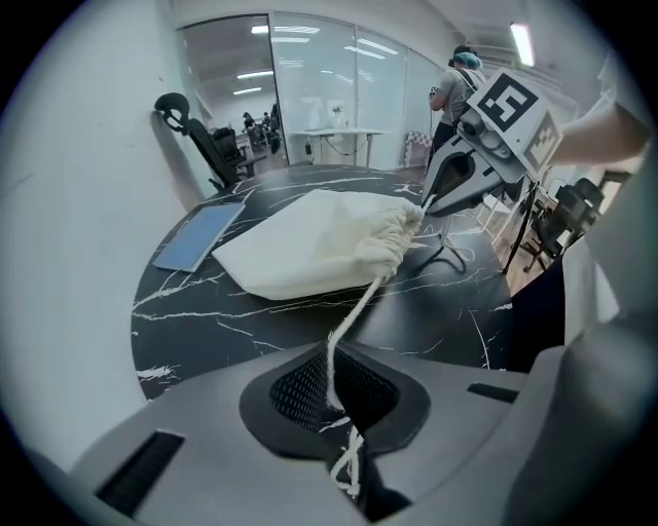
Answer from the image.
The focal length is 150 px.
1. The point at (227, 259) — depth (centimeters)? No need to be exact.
22 centimeters
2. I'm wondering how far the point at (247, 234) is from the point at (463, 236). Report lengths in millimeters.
426 millimeters
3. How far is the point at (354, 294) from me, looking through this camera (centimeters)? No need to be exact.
19 centimeters
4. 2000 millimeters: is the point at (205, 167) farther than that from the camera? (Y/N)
N
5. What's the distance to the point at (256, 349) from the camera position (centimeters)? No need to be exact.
15 centimeters
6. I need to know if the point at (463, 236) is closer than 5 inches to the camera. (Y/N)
N
